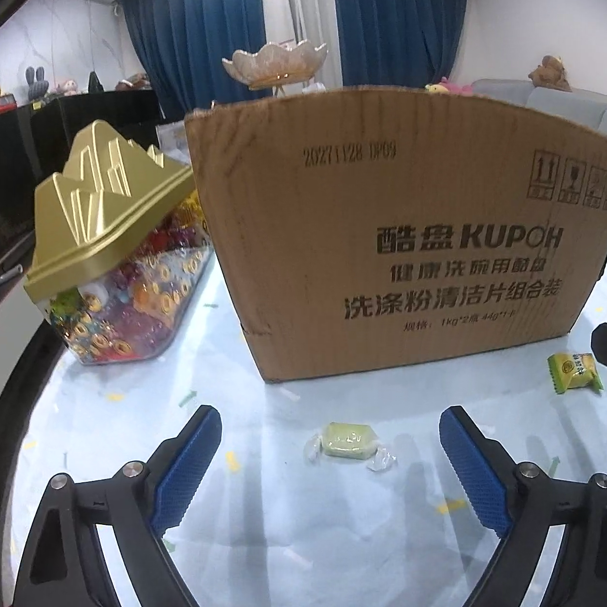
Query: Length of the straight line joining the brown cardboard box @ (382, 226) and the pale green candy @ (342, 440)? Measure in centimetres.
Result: 10.2 cm
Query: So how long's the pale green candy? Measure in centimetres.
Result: 2.7 cm
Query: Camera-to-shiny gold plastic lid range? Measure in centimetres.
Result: 16.6 cm
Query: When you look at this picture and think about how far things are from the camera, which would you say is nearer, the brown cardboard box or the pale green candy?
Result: the brown cardboard box
